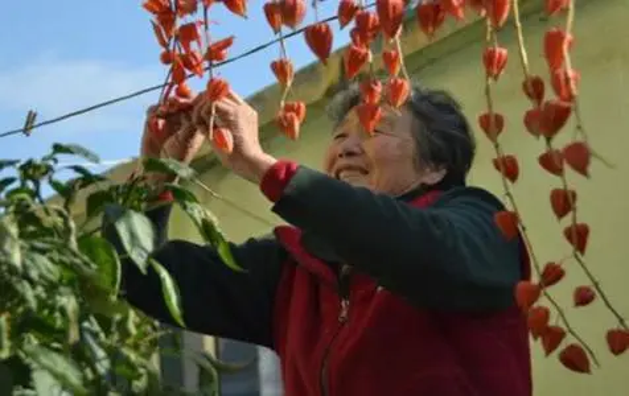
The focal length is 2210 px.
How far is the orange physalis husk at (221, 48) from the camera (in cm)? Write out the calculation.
Edges: (205, 59), (233, 37)
Actual size: about 4.4 cm
Size in the image = sqrt((233 - 205)^2 + (59 - 37)^2) = 36 px
Distance from the camera = focal length * actual size / size in the image = 2210 * 4.4 / 36 = 270.1 cm
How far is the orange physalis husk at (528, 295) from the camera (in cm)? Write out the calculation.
Edges: (526, 280), (526, 310)
Actual size: about 3.4 cm
Size in the image = 310 - 280 = 30 px
Distance from the camera = focal length * actual size / size in the image = 2210 * 3.4 / 30 = 250.5 cm
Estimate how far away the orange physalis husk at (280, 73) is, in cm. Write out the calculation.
Edges: (282, 57), (282, 86)
Actual size: about 3.5 cm
Size in the image = 86 - 57 = 29 px
Distance from the camera = focal length * actual size / size in the image = 2210 * 3.5 / 29 = 266.7 cm
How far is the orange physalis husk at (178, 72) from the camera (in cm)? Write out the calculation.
Edges: (177, 56), (178, 84)
Actual size: about 3.4 cm
Size in the image = sqrt((178 - 177)^2 + (84 - 56)^2) = 28 px
Distance from the camera = focal length * actual size / size in the image = 2210 * 3.4 / 28 = 268.4 cm
